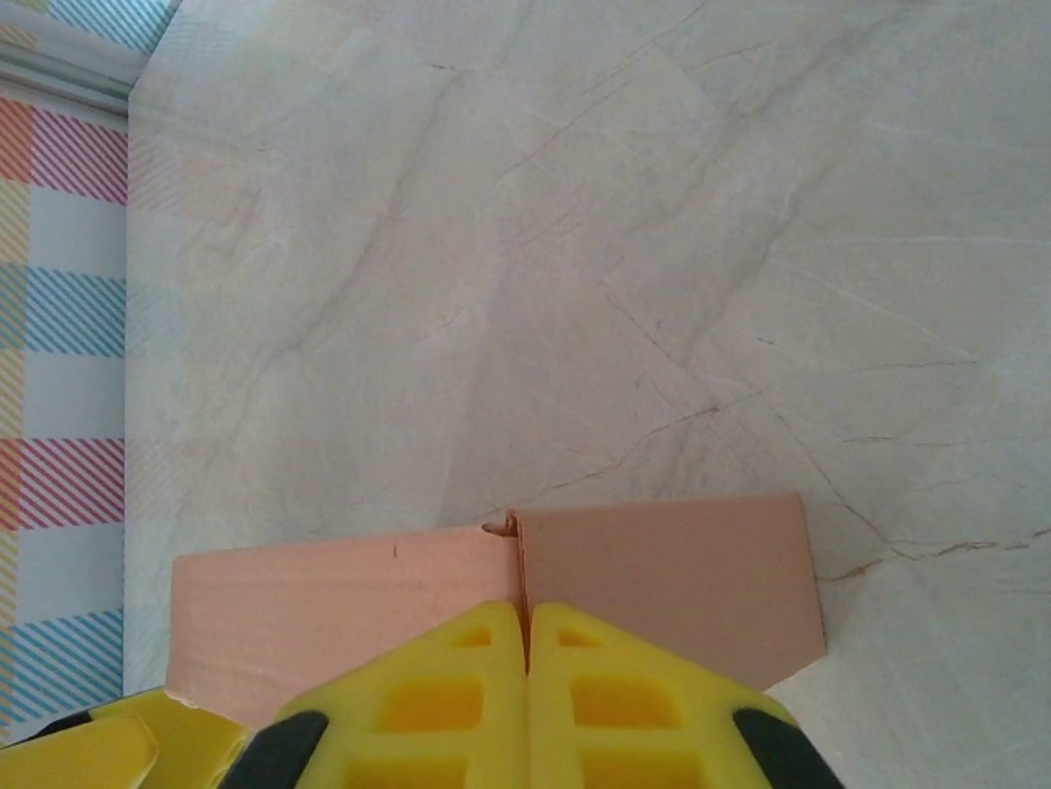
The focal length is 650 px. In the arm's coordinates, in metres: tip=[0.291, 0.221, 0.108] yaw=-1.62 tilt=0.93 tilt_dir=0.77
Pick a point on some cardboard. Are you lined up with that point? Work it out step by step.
Cardboard: at (710, 579)
Going straight down, the gripper lands at: (661, 603)
Error right in the image ≈ 0.003 m
Error up in the image ≈ 0.003 m
Image right, in the arm's axes = (cos(yaw), sin(yaw)) = (cos(-1.62), sin(-1.62)) = (-0.049, -0.999)
Image up, in the arm's axes = (-sin(yaw), cos(yaw)) = (0.999, -0.049)
Move = error right × image right + error up × image up = 0.003 × (-0.049, -0.999) + 0.003 × (0.999, -0.049) = (0.003, -0.003) m
Target = tip + move = (0.291, 0.221) + (0.003, -0.003) = (0.294, 0.218) m
Length of the move = √(0.003² + (-0.003)²) = 0.004 m
Lined up (within 0.02 m)? 0.004 < 0.02, so yes
